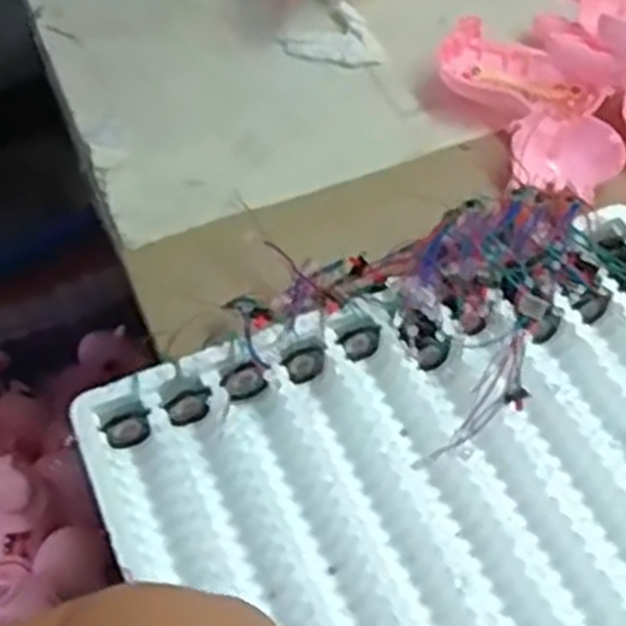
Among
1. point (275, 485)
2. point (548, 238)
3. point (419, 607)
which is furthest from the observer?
point (548, 238)

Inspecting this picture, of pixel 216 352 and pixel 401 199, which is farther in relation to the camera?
pixel 401 199

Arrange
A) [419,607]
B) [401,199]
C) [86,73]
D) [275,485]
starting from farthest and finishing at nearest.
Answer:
[86,73] > [401,199] > [275,485] > [419,607]

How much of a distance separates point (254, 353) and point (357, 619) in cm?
15.0

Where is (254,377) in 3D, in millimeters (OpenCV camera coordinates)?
(-31, 35, 507)

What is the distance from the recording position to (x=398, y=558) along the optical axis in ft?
1.505

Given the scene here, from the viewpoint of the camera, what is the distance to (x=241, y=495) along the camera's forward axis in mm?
482

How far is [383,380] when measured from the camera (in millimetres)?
520

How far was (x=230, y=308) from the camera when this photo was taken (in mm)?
556

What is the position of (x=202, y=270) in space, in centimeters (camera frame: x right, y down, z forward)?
(-6.6, -2.5, 57.5)

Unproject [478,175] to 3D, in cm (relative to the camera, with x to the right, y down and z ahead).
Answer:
(11.2, -9.2, 62.7)

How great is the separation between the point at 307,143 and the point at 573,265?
217 mm

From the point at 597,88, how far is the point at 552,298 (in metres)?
0.188

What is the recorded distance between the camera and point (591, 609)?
43.4cm

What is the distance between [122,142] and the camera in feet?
2.189

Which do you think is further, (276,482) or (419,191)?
(419,191)

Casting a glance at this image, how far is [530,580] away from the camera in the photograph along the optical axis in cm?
43.1

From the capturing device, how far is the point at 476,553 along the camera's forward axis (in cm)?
46.0

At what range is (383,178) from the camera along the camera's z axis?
635 mm

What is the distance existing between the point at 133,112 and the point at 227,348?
0.840 ft

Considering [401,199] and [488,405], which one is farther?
[401,199]

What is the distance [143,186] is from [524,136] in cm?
25.4

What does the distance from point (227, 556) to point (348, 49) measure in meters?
0.405
